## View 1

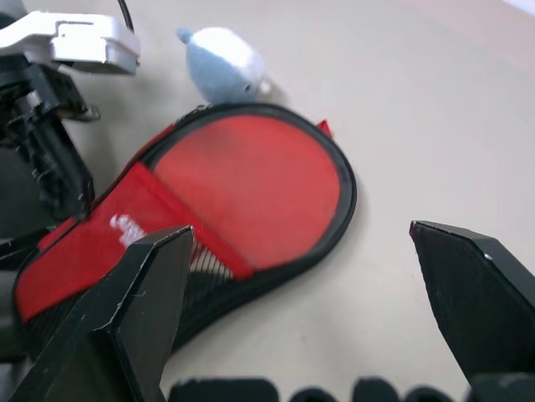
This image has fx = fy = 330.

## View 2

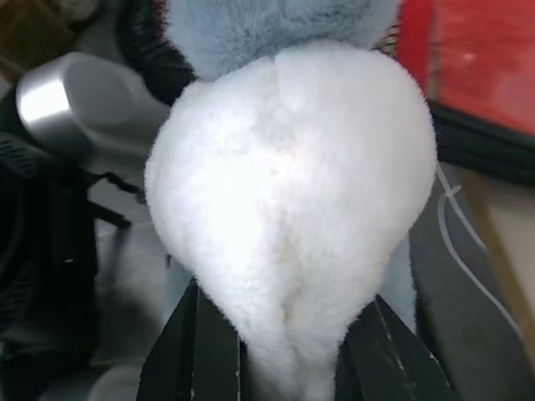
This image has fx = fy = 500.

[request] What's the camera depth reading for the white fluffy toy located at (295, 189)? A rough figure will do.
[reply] Roughly 6 cm.
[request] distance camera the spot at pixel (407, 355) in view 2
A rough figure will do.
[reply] Around 7 cm.
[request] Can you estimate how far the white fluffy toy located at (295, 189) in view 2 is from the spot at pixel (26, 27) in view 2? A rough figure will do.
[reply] The distance is about 100 cm.
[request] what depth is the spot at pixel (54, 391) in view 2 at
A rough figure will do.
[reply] Estimated at 28 cm.
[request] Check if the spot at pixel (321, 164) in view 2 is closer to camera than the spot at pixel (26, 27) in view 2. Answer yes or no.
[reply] yes
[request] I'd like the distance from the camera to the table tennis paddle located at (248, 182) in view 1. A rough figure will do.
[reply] Around 27 cm.
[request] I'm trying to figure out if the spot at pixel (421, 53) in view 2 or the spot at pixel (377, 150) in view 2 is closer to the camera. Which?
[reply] The spot at pixel (377, 150) in view 2, it seems.
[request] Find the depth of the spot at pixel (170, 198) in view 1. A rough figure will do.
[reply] Maybe 24 cm.
